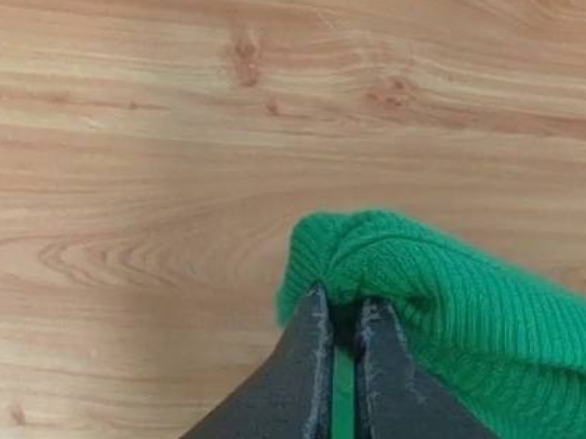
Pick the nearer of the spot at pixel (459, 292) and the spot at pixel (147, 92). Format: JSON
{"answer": "spot at pixel (459, 292)"}
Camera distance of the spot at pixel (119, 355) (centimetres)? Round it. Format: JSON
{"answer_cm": 47}
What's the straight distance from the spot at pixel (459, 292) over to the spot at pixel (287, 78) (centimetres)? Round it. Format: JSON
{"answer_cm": 38}
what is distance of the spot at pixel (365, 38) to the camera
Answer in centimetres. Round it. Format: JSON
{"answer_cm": 53}
